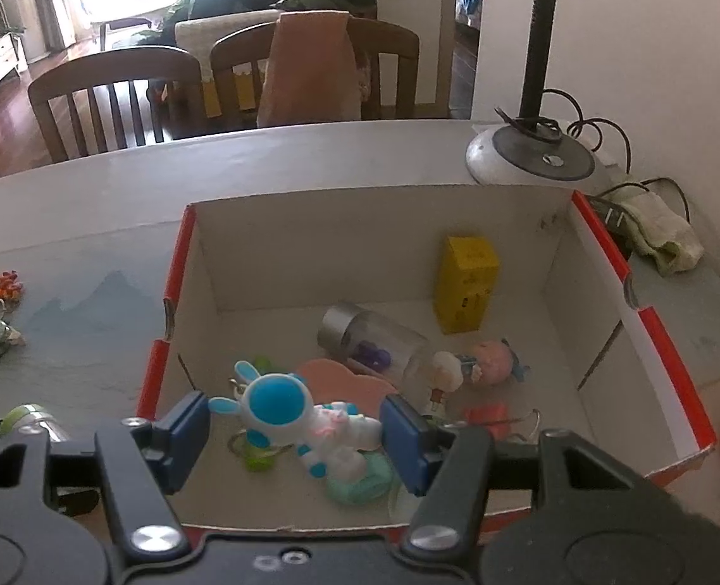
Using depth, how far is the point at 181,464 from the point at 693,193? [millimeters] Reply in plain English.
The actual distance between the point at 181,464 and the point at 693,193 is close to 625mm.

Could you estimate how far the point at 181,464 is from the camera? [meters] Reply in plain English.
The estimated depth of the point at 181,464 from the camera is 0.098m.

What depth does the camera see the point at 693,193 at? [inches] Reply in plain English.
The range from the camera to the point at 693,193 is 18.9in.

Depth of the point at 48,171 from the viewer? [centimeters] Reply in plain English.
Along the camera's viewing axis, the point at 48,171 is 51.7cm out.

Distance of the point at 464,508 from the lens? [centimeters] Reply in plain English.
The point at 464,508 lies at roughly 6.6cm from the camera.

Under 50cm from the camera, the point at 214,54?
nope

